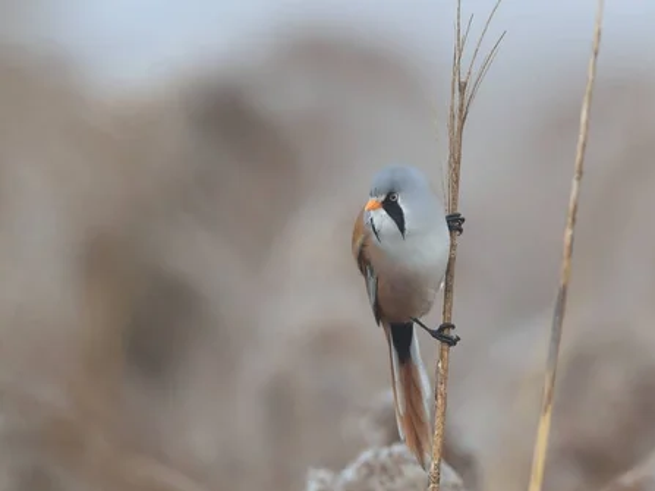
### Tell me the distance between point (268, 368) and the bird @ (405, 285). In mm, please.
270mm

### I'd like the distance from the camera to point (372, 446). In mm, please.
858mm

### What's the range from the camera to the bird @ (405, 285)? In mm, please.
634mm

### Checking: how far is point (496, 214) from my camera right now? In mm, please.
870mm

### Point (268, 368): less than 400mm from camera?
Nope

### How far does point (34, 145) sit from point (496, 214)? In mm, please.
316mm

